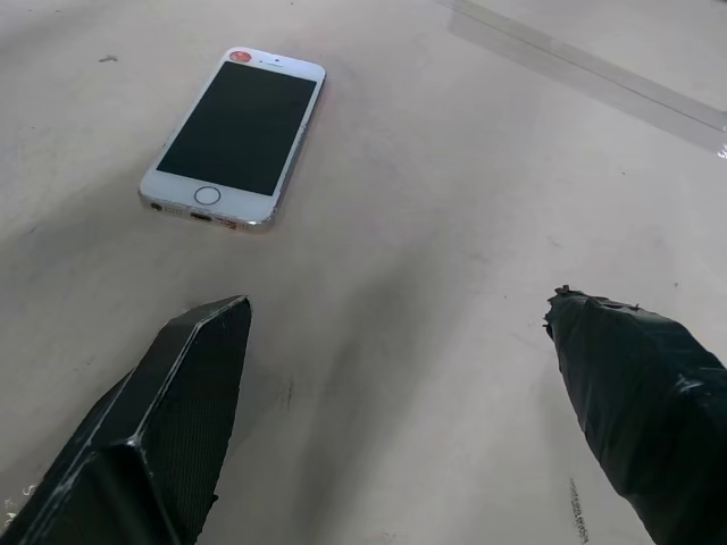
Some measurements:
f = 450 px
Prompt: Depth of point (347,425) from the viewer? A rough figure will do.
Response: The z-distance from the camera to point (347,425) is 14 centimetres.

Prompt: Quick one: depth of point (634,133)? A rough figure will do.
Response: Relative to the camera, point (634,133) sits at a depth of 25 centimetres.

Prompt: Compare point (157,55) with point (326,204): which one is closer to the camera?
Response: Between point (157,55) and point (326,204), the one more in the foreground is point (326,204).

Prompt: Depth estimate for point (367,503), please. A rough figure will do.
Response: The depth at point (367,503) is 12 centimetres.

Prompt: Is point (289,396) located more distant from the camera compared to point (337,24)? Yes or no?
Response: no

